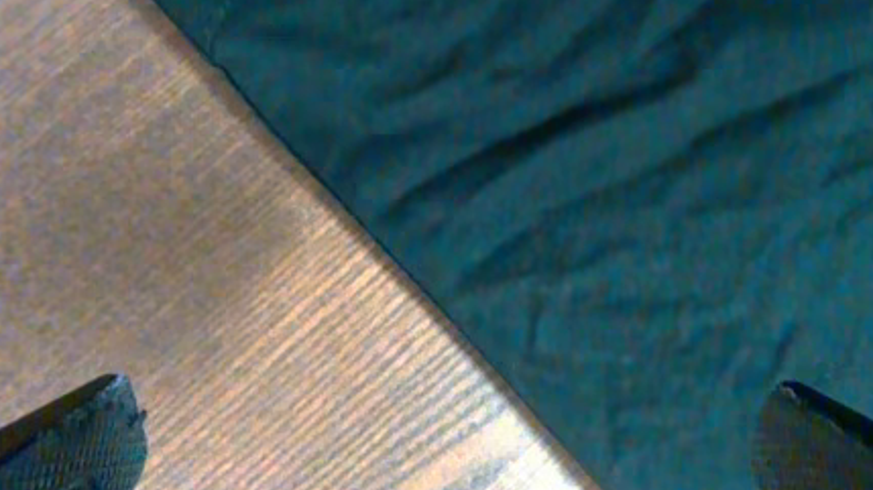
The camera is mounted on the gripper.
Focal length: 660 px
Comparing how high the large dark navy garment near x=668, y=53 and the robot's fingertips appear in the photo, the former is higher.
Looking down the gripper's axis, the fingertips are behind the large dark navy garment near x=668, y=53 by 13.1cm.
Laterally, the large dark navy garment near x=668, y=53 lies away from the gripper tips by 6.8cm to the right.
